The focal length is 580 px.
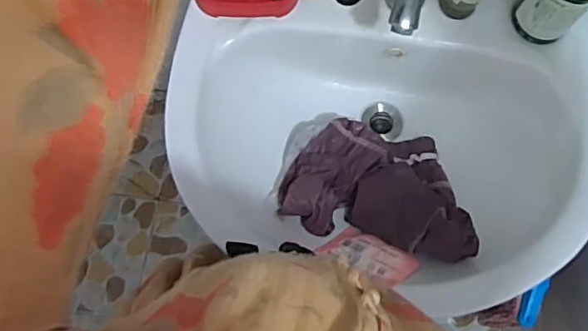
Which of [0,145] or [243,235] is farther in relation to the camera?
[243,235]

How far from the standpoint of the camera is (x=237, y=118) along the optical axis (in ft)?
2.58

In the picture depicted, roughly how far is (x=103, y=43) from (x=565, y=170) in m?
0.68

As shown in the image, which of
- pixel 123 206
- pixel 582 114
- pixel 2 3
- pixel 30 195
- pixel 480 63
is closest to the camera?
pixel 2 3

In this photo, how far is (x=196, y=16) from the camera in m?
0.74

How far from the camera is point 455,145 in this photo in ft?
2.72

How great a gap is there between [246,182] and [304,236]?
0.10 metres

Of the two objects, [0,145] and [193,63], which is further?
[193,63]

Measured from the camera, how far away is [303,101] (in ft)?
2.77

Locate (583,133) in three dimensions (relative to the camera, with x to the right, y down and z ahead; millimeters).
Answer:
(357, -39, 693)

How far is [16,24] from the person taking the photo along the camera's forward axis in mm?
126

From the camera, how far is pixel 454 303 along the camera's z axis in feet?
2.16

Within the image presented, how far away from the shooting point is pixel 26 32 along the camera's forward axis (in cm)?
12.8

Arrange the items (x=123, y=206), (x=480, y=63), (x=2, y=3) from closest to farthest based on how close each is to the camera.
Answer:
1. (x=2, y=3)
2. (x=480, y=63)
3. (x=123, y=206)

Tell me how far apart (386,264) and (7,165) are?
1.997ft

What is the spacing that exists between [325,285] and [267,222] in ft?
1.35

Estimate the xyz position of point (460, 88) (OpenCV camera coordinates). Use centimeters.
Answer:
(24.0, -11.1, 81.9)

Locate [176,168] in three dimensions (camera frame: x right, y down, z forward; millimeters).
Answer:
(-140, 3, 701)

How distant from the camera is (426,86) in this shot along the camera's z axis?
848 millimetres

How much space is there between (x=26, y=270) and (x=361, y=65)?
741 mm

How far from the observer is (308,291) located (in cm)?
31.7

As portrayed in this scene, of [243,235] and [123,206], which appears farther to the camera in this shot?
[123,206]
